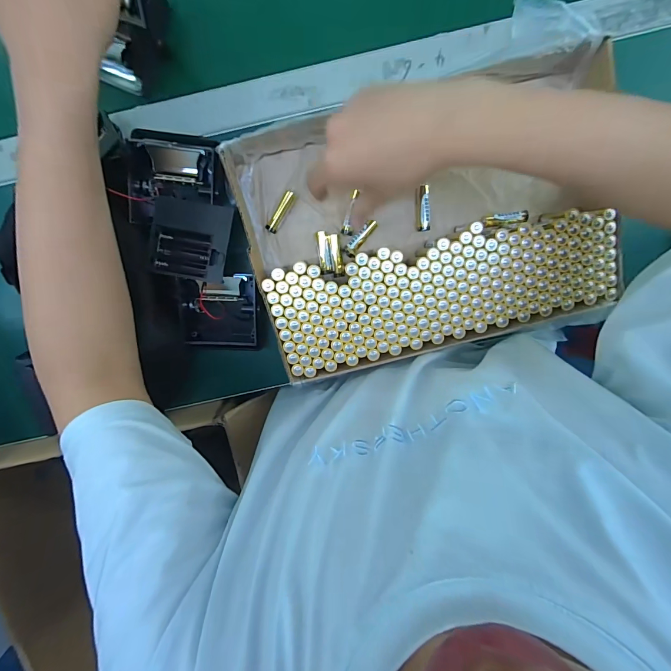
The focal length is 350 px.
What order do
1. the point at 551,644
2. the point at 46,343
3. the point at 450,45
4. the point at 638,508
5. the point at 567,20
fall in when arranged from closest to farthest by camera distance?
the point at 551,644, the point at 638,508, the point at 46,343, the point at 567,20, the point at 450,45

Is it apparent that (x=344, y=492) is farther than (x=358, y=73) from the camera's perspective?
No

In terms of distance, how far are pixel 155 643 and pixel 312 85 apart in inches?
18.64

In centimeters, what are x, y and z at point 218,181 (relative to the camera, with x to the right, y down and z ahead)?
(-12.1, -15.9, 35.7)

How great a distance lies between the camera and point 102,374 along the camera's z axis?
0.303 meters

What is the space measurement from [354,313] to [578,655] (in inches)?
11.55

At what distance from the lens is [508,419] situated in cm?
24.1

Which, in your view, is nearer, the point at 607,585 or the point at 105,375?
the point at 607,585

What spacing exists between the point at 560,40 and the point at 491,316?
0.841ft

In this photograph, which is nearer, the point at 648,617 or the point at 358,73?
the point at 648,617

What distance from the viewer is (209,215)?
35.2 cm

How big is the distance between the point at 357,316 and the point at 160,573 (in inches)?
10.65

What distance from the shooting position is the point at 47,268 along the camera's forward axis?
0.884 ft

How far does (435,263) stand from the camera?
366 millimetres

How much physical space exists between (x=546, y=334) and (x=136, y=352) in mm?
499

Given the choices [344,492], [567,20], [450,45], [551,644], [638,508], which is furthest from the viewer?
[450,45]

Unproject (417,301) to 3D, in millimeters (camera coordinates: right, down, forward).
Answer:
(89, -37, 376)

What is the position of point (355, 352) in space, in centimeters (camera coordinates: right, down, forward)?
(2.3, 2.0, 38.9)

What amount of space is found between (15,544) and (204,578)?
0.484 metres

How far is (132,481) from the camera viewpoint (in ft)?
0.808

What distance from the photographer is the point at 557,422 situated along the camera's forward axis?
227mm

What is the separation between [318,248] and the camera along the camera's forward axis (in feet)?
1.309

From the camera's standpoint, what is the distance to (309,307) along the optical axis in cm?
37.4
